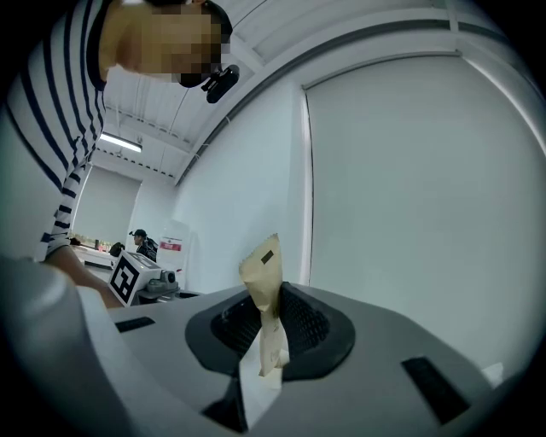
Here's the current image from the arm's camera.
In camera coordinates, the point at 241,225 has a depth of 0.60 m.
Seen from the camera, of the point at 379,241 and the point at 175,214 the further one is the point at 175,214.
Taking depth into account, the point at 250,105 and the point at 340,231 are 1.51 m apart.
Looking at the point at 250,105 and the point at 354,272, the one further back is the point at 250,105.
The range from the camera to the point at 287,242 is 0.43 m.
The point at 379,241 and the point at 287,242 sit about 0.32 m from each other.
